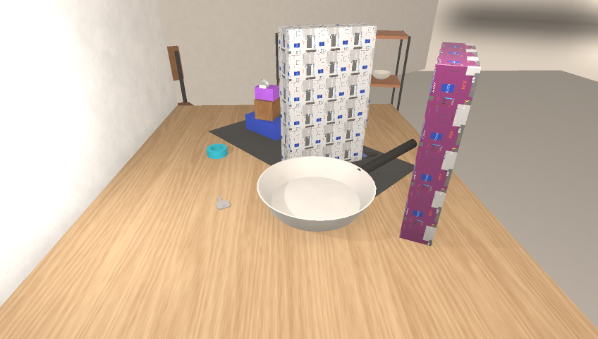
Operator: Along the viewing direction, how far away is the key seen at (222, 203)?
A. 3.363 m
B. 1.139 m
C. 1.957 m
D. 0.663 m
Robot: D.
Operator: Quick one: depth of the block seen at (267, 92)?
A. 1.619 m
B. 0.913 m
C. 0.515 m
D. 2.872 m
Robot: B.
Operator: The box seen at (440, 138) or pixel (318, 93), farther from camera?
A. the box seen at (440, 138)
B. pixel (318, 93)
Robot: B.
